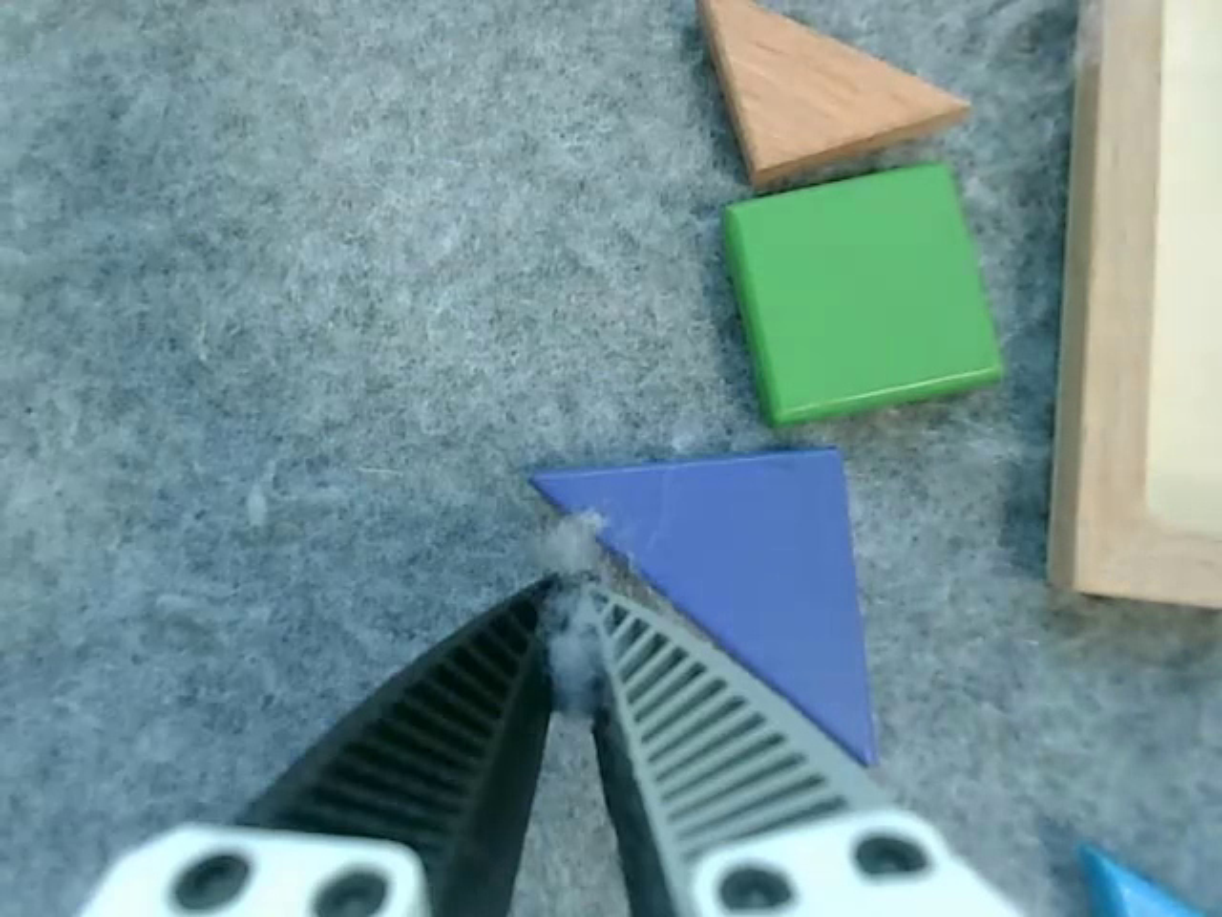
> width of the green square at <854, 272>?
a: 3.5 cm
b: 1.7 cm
a
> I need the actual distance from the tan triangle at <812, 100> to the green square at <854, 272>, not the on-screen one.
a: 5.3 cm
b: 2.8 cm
b
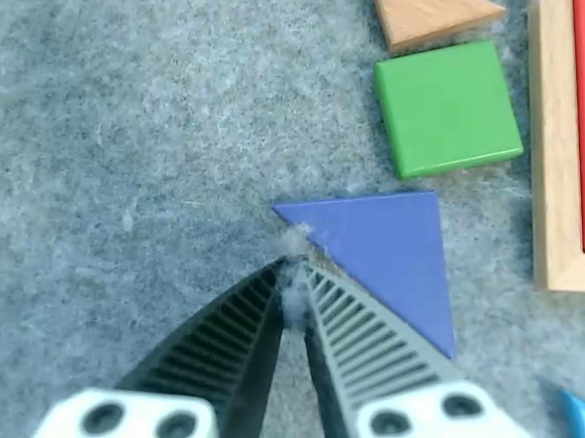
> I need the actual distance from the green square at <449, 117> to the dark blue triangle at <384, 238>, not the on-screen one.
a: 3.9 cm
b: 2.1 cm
a
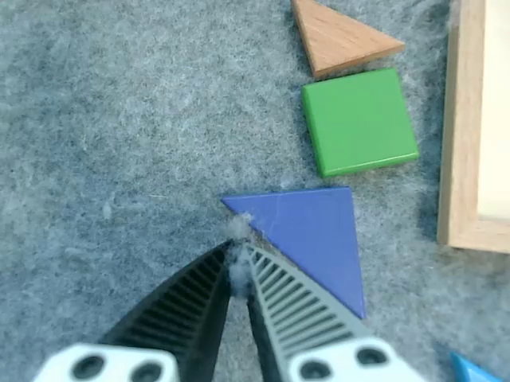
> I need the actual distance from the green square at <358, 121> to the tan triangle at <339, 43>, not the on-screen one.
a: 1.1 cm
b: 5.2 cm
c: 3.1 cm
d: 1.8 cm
c
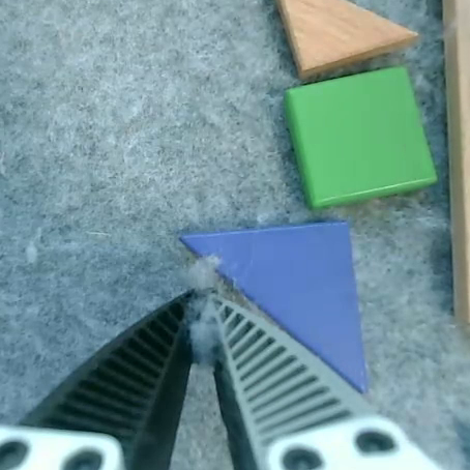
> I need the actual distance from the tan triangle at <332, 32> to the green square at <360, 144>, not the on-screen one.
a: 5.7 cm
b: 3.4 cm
b
